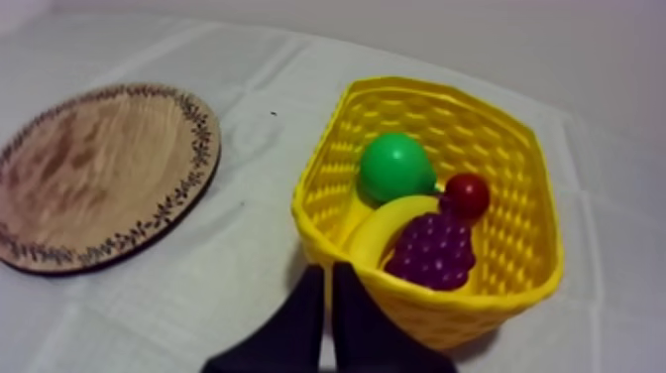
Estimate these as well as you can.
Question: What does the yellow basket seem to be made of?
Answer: Yellow molded plastic

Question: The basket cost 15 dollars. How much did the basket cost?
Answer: The basket cost 15 dollars.

Question: How much jaw opening does the round green fruit at 395,167 require in millimetres?
Answer: 66 millimeters

Question: What's the distance from my viewpoint to the yellow banana at 382,227 in millimetres?
Answer: 314 millimeters

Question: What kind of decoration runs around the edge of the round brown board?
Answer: A dark, leafy vine-like pattern runs around its edge.

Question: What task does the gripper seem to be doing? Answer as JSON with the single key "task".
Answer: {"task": "picking up fruit from a basket or placing fruit in it"}

